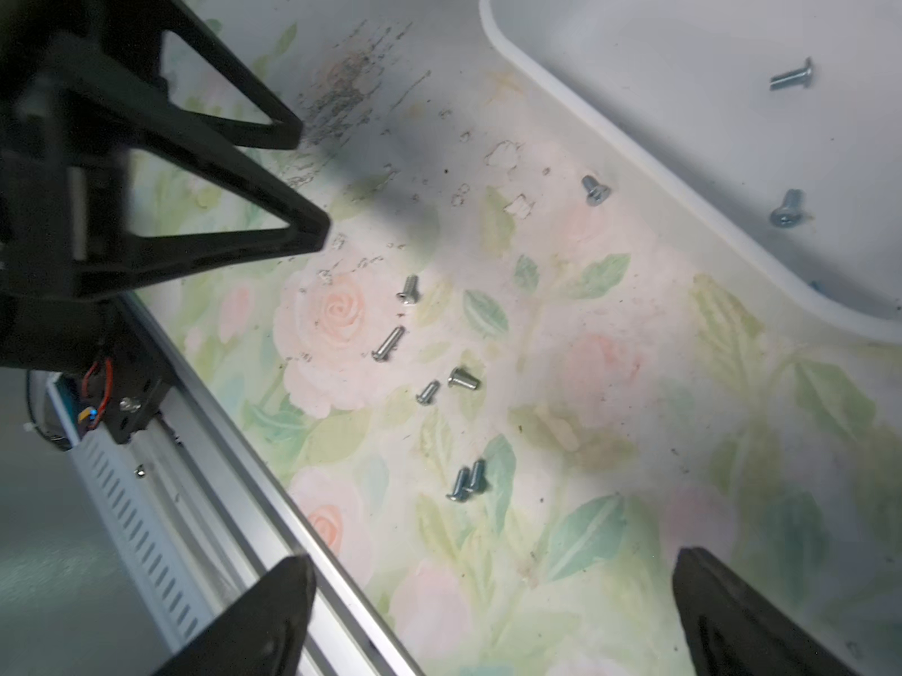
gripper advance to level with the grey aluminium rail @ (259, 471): 14.1cm
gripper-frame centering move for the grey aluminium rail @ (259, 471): left by 15.9cm; down by 10.5cm
